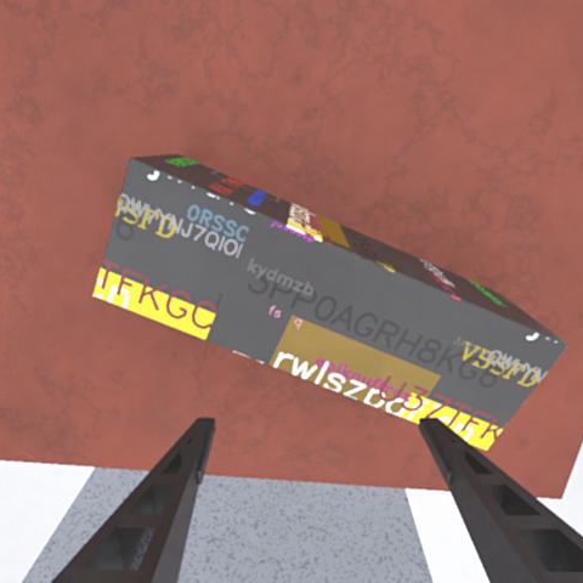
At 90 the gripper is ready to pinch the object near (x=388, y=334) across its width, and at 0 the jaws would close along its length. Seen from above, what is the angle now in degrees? 23
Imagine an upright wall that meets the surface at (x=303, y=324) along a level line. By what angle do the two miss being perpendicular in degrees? 0
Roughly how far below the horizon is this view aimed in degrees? 70
